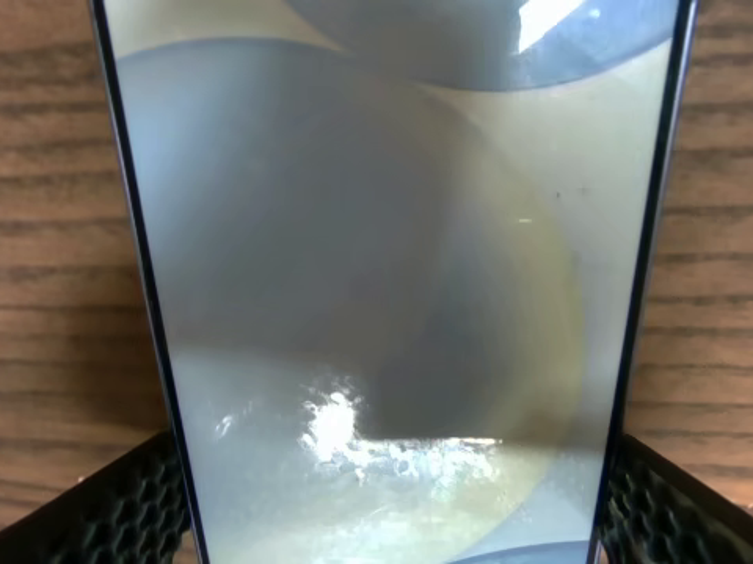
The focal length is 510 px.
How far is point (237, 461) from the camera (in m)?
0.09
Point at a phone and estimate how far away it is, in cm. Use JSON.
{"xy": [392, 154], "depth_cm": 7.2}
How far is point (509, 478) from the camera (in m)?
0.09
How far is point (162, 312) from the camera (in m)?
0.08
